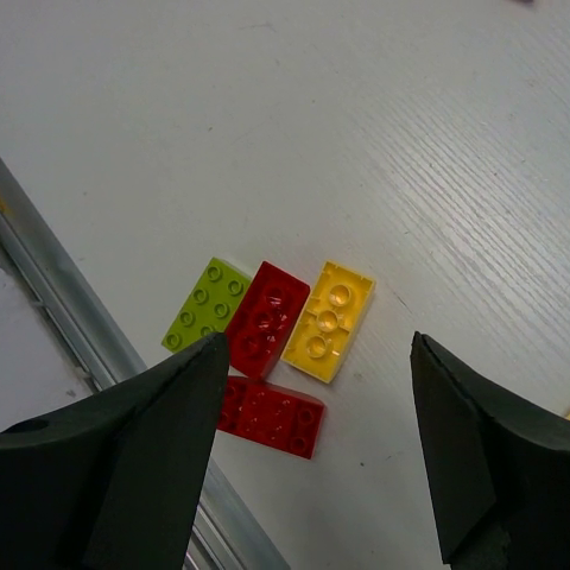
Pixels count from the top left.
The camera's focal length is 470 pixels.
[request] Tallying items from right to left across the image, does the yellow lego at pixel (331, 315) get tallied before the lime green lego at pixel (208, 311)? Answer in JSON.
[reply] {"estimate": "yes"}
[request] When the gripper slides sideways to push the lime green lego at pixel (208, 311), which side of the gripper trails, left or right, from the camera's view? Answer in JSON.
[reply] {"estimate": "right"}
